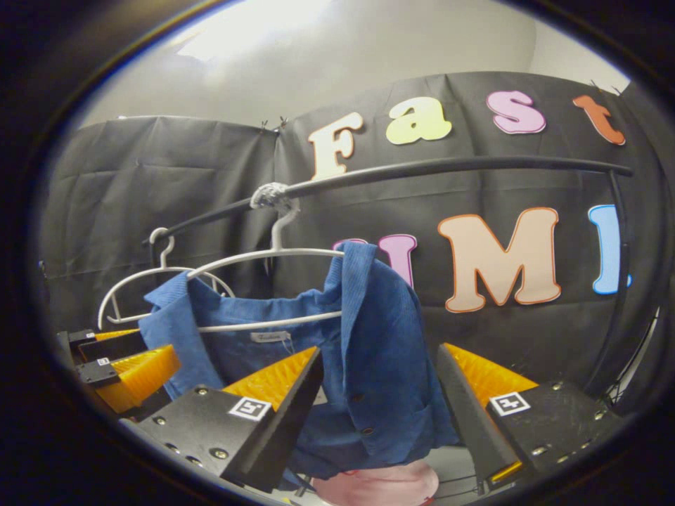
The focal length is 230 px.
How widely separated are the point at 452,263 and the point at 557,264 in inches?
12.75

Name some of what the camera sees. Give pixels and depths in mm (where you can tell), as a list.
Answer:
- pink hamper [380, 486]
- black rail [460, 167]: 197 mm
- blue corduroy jacket [376, 352]: 285 mm
- white hanger [274, 253]

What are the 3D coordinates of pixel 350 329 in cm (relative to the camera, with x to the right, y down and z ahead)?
(1.3, 10.0, 24.5)

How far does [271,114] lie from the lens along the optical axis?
102.1 centimetres

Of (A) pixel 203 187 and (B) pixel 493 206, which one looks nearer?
(B) pixel 493 206

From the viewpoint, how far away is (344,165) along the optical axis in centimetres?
80.0

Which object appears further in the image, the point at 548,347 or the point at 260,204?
the point at 548,347

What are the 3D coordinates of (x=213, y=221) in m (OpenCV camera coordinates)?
(-0.195, -0.056, 0.307)

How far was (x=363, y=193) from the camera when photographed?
29.28 inches

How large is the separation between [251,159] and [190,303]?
977mm

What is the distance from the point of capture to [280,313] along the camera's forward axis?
290 mm

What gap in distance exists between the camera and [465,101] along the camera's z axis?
0.53m

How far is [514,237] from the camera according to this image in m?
0.46

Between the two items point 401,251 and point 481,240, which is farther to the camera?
point 401,251

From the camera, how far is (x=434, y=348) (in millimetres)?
595

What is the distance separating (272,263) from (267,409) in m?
0.99

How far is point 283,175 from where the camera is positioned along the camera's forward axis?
39.46 inches

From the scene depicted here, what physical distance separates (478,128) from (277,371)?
2.748 ft
